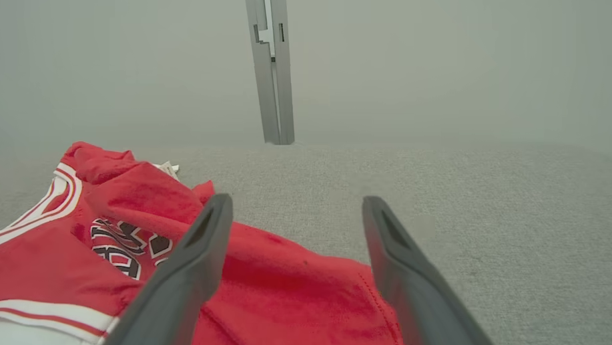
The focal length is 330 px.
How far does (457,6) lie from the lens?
63.2 cm

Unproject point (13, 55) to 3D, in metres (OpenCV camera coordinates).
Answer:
(-0.714, -0.287, 0.744)

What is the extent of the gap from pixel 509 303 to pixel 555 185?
0.635 ft

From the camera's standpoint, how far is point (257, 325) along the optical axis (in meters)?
0.210

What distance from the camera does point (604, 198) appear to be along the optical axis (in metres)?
0.338

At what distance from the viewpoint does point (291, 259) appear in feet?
0.729

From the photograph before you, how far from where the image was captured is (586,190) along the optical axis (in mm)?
351

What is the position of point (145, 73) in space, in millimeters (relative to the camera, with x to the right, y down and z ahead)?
(-370, -229, 741)

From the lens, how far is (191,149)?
48.3cm

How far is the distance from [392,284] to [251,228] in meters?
0.223

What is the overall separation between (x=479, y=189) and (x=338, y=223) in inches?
6.26

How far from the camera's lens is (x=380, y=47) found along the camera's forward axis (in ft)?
2.222

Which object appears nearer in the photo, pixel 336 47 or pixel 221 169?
pixel 221 169

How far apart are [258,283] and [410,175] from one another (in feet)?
0.732

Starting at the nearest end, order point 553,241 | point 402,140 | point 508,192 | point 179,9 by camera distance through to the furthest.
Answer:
point 553,241 < point 508,192 < point 179,9 < point 402,140

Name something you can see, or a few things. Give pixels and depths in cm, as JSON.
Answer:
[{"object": "red cloth", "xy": [292, 291], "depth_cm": 22.7}]

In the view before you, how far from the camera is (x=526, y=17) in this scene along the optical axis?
2.075 feet

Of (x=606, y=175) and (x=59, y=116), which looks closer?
(x=606, y=175)
